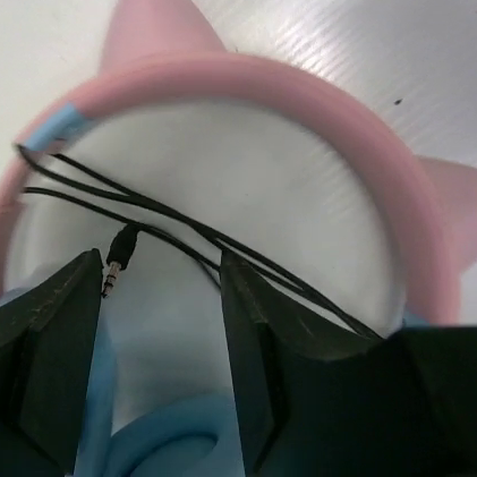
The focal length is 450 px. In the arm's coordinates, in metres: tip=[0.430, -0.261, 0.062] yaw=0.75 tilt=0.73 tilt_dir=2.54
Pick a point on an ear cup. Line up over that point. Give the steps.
Ear cup: at (154, 432)
Spot straight below the gripper: (182, 232)
Offset right in the image ≈ -0.009 m
Offset up in the image ≈ -0.083 m
Image right, in the arm's axes = (cos(yaw), sin(yaw)) = (cos(0.75), sin(0.75)) = (0.732, 0.682)
Image up, in the arm's axes = (-sin(yaw), cos(yaw)) = (-0.682, 0.732)
Move = offset right × image right + offset up × image up = -0.009 × (0.732, 0.682) + (-0.083) × (-0.682, 0.732) = (0.050, -0.067) m
New position = tip + move = (0.430, -0.261) + (0.050, -0.067) = (0.480, -0.328) m
Length of the move = √(0.050² + (-0.067)²) = 0.084 m
Lined up before the move (within 0.02 m)? 0.084 ≥ 0.02, so no
